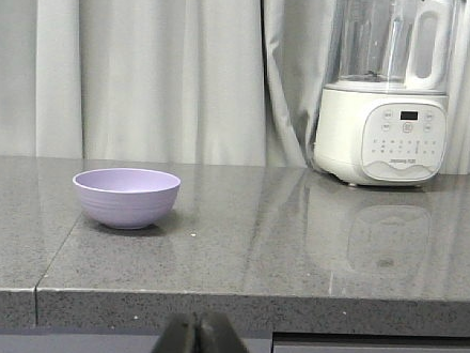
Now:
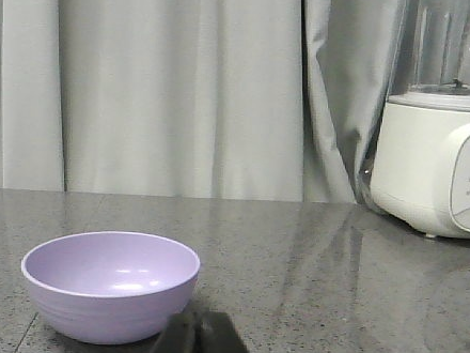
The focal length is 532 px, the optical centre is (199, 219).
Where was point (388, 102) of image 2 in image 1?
[324, 88]
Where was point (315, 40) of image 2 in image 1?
[271, 42]
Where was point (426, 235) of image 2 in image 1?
[349, 184]
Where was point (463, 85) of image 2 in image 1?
[377, 74]
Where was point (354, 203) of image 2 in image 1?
[305, 167]
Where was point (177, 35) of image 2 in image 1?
[168, 39]
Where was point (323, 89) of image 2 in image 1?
[278, 79]
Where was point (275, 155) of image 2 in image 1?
[243, 130]
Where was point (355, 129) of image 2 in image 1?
[305, 111]
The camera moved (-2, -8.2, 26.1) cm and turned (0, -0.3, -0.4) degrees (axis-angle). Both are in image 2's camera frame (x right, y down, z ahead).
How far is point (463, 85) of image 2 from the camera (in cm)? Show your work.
In image 1: (377, 74)
Lens distortion: small
Without the rotation = (377, 74) rotated by (0, 0.3, 0.4) degrees = (381, 75)
Disparity in x = 381 - 463 = -82 px
Pixels from centre = 381 - 199 = 182 px
Depth = (focal length * move right - pixels from centre * move ahead) / disparity = (532 * (-2) - 182 * 26.1) / (-82) = (-1064 - 4750.2) / (-82) = -5814.2 / (-82) = 70.9 cm
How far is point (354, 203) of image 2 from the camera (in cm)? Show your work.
In image 1: (305, 167)
Lens distortion: small
Without the rotation = (305, 167) rotated by (0, 0.3, 0.4) degrees = (308, 168)
Disparity in x = 308 - 354 = -46 px
Pixels from centre = 308 - 199 = 109 px
Depth = (focal length * move right - pixels from centre * move ahead) / disparity = (532 * (-2) - 109 * 26.1) / (-46) = (-1064 - 2844.9) / (-46) = -3908.9 / (-46) = 85.0 cm
